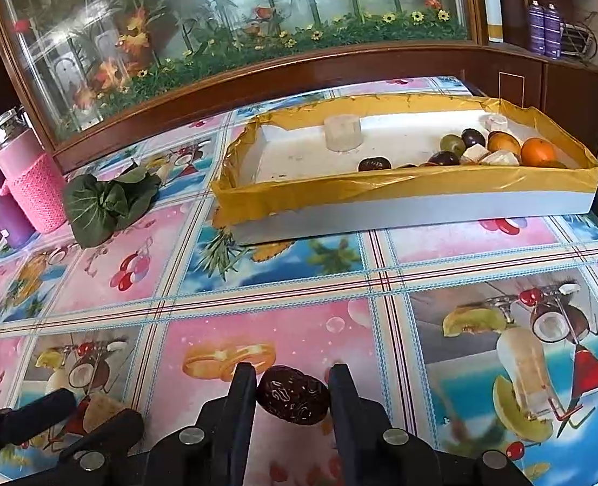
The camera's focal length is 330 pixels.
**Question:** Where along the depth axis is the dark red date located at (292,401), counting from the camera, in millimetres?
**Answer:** It's roughly 103 mm from the lens.

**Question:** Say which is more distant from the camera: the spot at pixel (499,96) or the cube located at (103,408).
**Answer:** The spot at pixel (499,96) is further.

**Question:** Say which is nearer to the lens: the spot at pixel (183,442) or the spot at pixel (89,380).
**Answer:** The spot at pixel (183,442) sits closer.

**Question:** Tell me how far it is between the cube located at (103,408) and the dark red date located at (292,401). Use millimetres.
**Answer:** It comes to 135 mm.

